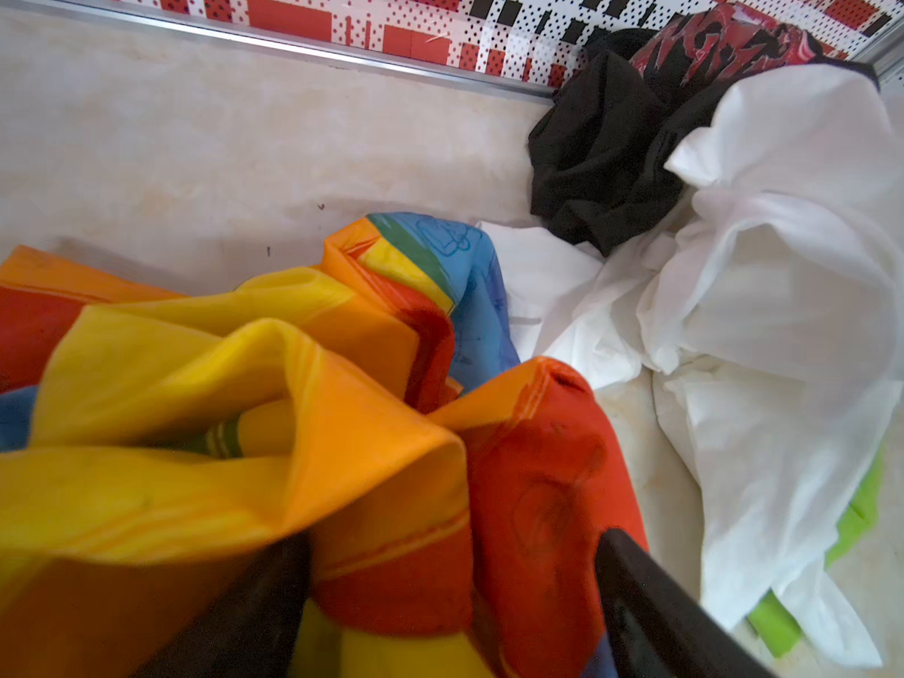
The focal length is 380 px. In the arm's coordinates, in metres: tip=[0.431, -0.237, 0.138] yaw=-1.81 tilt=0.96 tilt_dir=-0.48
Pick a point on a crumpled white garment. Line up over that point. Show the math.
Crumpled white garment: at (782, 294)
Going straight down, the gripper lands at: (371, 545)
Gap right in the image ≈ 0.185 m
Gap up in the image ≈ 0.107 m
Image right, in the arm's axes = (cos(yaw), sin(yaw)) = (cos(-1.81), sin(-1.81)) = (-0.237, -0.972)
Image up, in the arm's axes = (-sin(yaw), cos(yaw)) = (0.972, -0.237)
Move = gap right × image right + gap up × image up = 0.185 × (-0.237, -0.972) + 0.107 × (0.972, -0.237) = (0.060, -0.205) m
New position = tip + move = (0.431, -0.237) + (0.060, -0.205) = (0.491, -0.442) m
Distance to move = √(0.060² + (-0.205)²) = 0.214 m
Lined up before the move (within 0.02 m)? 0.214 ≥ 0.02, so no
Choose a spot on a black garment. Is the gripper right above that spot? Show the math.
Black garment: at (595, 147)
Going straight down, the gripper lands at: (371, 545)
Gap right in the image ≈ 0.147 m
Gap up in the image ≈ 0.263 m
Image right, in the arm's axes = (cos(yaw), sin(yaw)) = (cos(-1.81), sin(-1.81)) = (-0.237, -0.972)
Image up, in the arm's axes = (-sin(yaw), cos(yaw)) = (0.972, -0.237)
Move = gap right × image right + gap up × image up = 0.147 × (-0.237, -0.972) + 0.263 × (0.972, -0.237) = (0.221, -0.205) m
New position = tip + move = (0.431, -0.237) + (0.221, -0.205) = (0.652, -0.442) m
Distance to move = √(0.221² + (-0.205)²) = 0.301 m
Lined up (within 0.02 m)? 0.301 ≥ 0.02, so no
